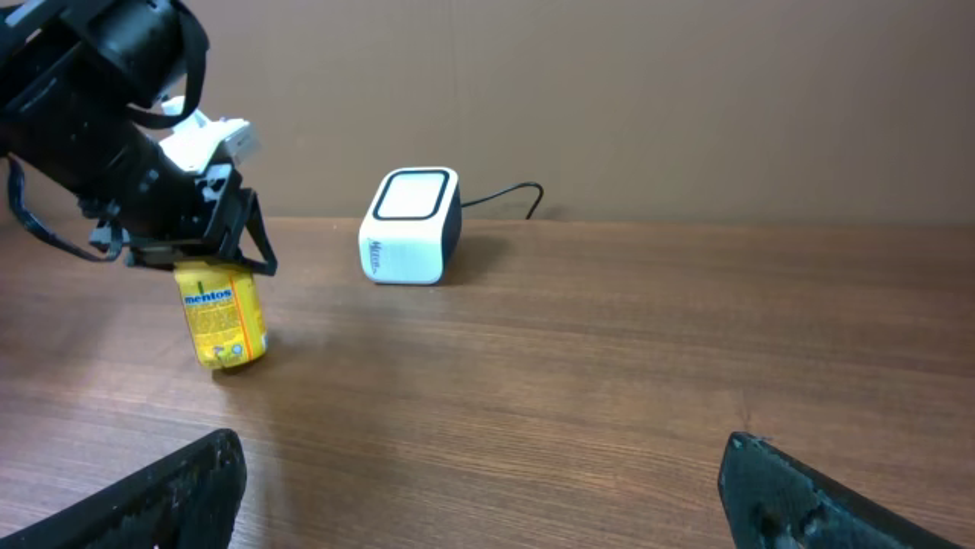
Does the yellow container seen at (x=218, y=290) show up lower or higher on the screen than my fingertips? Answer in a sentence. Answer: The yellow container seen at (x=218, y=290) is higher in the camera image.
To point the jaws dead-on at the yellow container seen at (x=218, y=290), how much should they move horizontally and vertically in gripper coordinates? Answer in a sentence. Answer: Aligning the claw with the yellow container seen at (x=218, y=290) in the gripper's frame takes 8.3 in left and 4.0 in down.
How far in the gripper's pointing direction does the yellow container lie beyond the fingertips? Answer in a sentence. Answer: Moving straight along its axis, the tool tip reaches the level of the yellow container after 10.7 in.
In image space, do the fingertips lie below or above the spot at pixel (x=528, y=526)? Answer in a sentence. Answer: In the image, the fingertips are above the spot at pixel (x=528, y=526).
